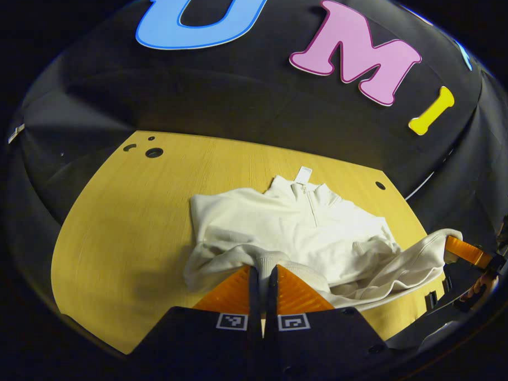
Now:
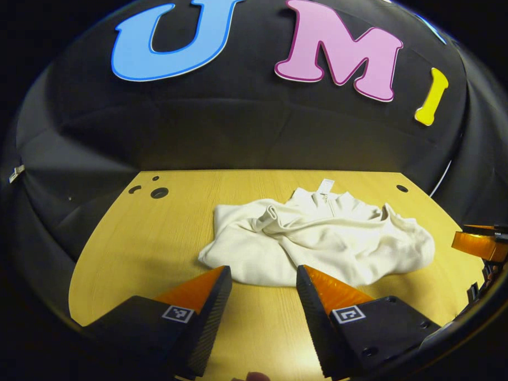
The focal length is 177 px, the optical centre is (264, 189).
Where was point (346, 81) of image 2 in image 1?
[353, 80]
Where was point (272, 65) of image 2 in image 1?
[289, 53]
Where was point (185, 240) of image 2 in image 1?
[175, 204]
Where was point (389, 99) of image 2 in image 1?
[388, 103]
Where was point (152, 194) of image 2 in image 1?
[147, 153]
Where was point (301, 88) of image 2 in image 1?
[308, 78]
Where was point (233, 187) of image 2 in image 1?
[224, 157]
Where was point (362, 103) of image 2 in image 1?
[362, 102]
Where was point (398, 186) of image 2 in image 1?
[377, 183]
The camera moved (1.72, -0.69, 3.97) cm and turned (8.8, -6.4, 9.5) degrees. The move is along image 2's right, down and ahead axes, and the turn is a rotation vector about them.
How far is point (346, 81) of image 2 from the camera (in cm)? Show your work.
Match in image 1: (353, 80)
Lens distortion: too large to triangulate
Estimated depth ≈ 32.4 cm
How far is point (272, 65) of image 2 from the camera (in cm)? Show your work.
Match in image 1: (289, 53)
Lens distortion: too large to triangulate
Estimated depth ≈ 29.8 cm
